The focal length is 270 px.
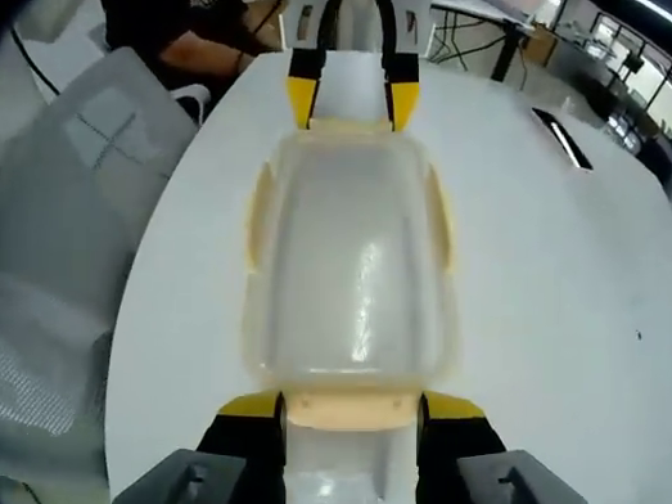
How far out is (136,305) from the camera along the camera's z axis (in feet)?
0.62

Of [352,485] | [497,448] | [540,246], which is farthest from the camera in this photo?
[540,246]

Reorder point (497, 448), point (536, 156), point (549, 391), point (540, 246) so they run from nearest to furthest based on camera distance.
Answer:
1. point (497, 448)
2. point (549, 391)
3. point (540, 246)
4. point (536, 156)

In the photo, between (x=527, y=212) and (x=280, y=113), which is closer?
(x=527, y=212)

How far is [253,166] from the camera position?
257mm

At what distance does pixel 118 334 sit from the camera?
0.18 metres

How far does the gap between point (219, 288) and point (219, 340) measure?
40 millimetres

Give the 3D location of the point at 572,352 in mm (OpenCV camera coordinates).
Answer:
(221, 89, 169)

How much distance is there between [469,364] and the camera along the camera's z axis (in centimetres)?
17.1

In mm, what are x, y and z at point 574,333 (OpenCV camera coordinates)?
(230, 73, 177)

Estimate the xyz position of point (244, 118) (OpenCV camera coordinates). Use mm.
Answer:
(-115, -169, 300)

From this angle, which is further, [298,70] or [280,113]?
[280,113]

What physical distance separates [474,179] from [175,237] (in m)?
0.30

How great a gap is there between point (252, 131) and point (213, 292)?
7.59 inches

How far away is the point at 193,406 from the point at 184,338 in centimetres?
5.3

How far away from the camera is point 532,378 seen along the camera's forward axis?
162 millimetres

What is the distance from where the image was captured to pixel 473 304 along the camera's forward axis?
7.61 inches

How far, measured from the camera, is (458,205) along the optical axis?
0.778 ft

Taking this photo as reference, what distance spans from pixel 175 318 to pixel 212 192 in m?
0.12

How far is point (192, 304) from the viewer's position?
191 millimetres

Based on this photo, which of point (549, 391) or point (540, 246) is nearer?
point (549, 391)

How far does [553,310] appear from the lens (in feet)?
0.62

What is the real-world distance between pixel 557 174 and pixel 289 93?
0.36m
